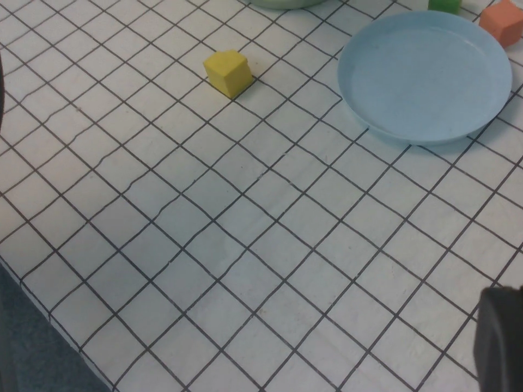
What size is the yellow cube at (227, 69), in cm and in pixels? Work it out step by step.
Real size ≈ 4.9 cm
Edge pixels: (215, 53), (243, 89)
Size in pixels = √((243 - 215)² + (89 - 53)²) = 46 px
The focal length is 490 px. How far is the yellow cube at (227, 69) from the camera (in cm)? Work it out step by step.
Depth = focal length × real size / size in pixels = 490 × 4.9 / 46 = 52.2 cm
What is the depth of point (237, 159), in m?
0.523
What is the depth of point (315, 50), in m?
0.595
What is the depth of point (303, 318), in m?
0.435
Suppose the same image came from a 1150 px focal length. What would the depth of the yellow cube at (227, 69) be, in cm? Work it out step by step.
Depth = focal length × real size / size in pixels = 1150 × 4.9 / 46 = 122.5 cm
